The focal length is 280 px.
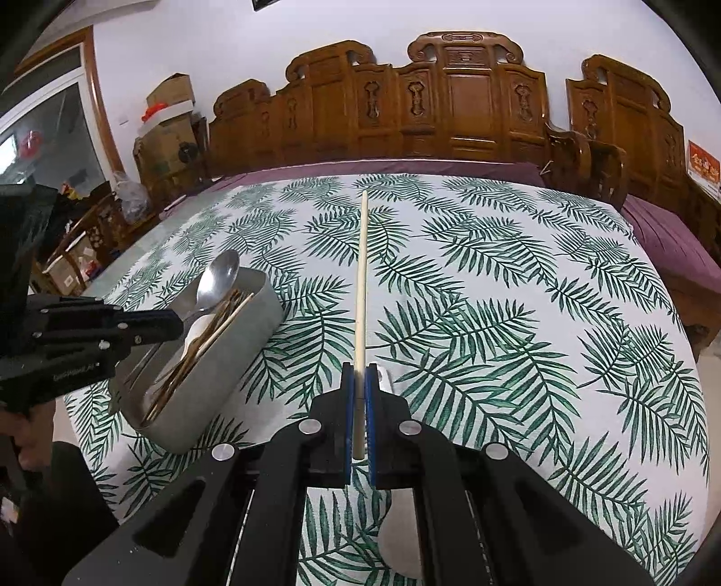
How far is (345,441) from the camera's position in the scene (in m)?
0.077

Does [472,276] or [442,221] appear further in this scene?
[442,221]

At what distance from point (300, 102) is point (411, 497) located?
5.493 ft

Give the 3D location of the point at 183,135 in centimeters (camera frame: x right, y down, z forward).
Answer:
(-129.8, -125.4, 146.5)

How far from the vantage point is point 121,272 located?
55.9 cm

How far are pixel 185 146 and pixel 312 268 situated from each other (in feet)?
6.165

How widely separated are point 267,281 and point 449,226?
279mm

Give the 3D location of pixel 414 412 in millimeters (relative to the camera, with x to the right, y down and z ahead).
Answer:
(43, 84, 202)

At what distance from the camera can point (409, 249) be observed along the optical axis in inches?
14.45

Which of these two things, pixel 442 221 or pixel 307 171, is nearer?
pixel 442 221

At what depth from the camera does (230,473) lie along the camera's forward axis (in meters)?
0.059

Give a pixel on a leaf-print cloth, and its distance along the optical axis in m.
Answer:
[495, 293], 0.279 m

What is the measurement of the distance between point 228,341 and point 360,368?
158mm

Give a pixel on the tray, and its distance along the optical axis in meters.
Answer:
[253, 333], 0.260 meters

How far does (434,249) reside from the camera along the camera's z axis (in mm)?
359

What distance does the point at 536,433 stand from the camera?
0.537 feet

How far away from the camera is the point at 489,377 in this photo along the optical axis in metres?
0.210

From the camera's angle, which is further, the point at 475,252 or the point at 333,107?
the point at 333,107

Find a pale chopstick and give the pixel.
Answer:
(361, 280)

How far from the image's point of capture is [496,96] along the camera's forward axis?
82.8 cm
